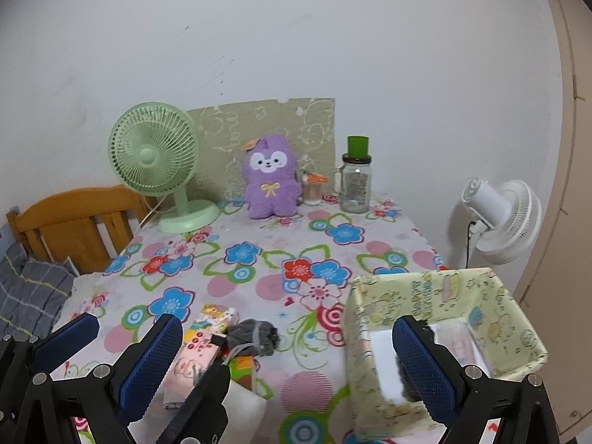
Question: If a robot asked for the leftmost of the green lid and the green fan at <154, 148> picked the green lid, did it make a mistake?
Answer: yes

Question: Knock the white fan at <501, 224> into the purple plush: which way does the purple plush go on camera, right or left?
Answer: left

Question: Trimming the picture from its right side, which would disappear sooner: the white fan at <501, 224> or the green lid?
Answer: the white fan

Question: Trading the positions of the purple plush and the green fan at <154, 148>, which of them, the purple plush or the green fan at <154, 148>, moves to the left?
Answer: the purple plush

